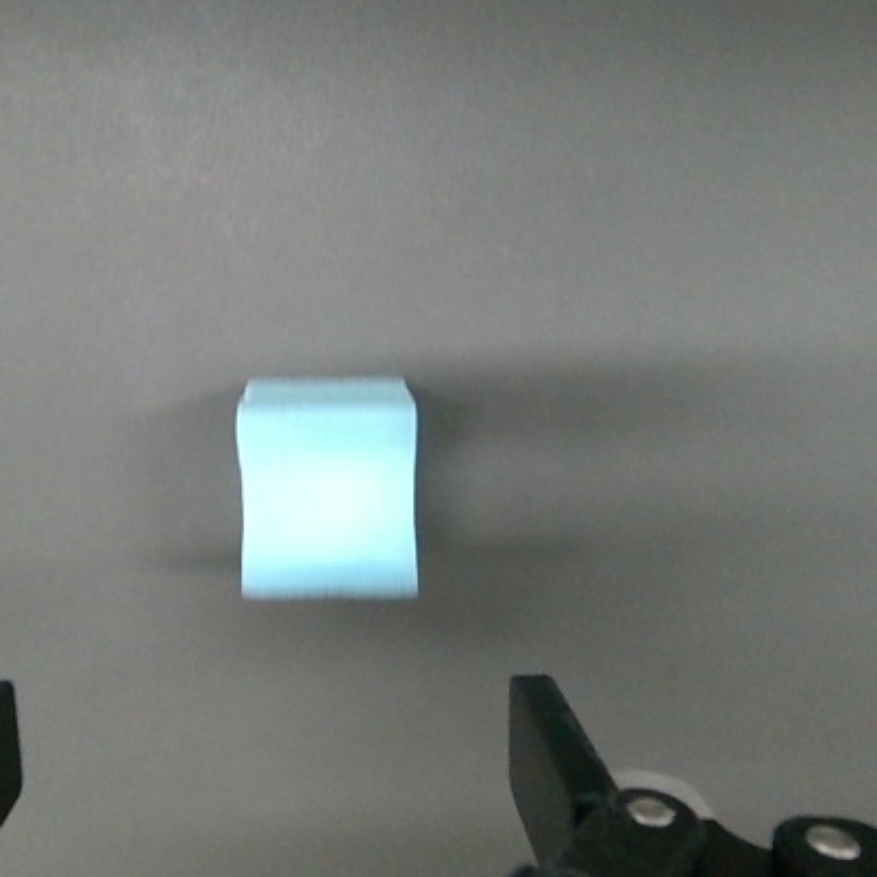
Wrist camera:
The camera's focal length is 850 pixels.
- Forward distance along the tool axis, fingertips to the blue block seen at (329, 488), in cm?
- 11 cm.
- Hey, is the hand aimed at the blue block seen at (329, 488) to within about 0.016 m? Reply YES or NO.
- NO.
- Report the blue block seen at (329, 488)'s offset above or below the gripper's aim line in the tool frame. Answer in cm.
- 3 cm up.
